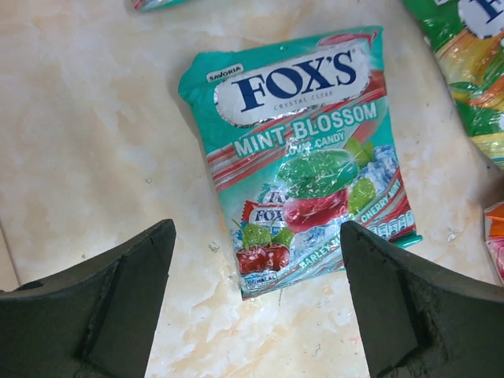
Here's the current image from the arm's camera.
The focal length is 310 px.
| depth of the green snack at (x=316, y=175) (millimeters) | 187 |
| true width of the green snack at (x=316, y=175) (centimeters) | 2.9 |
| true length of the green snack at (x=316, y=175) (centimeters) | 4.7 |
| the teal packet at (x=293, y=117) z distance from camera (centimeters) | 17.8 |
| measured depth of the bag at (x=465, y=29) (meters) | 0.199 |
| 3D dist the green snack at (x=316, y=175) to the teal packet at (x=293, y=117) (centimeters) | 3.7 |
